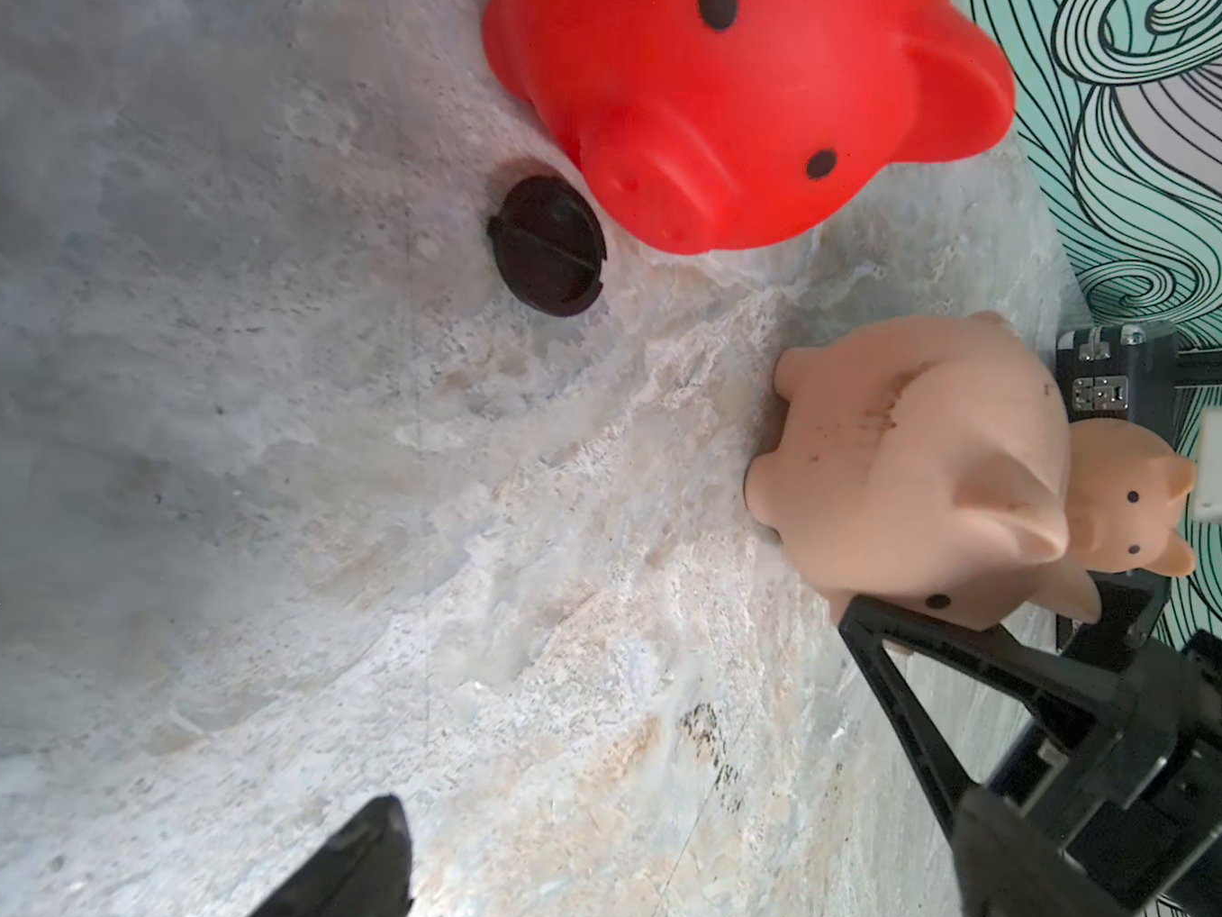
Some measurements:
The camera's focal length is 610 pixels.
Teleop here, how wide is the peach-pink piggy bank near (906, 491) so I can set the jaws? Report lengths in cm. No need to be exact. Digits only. 11
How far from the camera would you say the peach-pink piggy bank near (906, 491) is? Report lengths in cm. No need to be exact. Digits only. 20
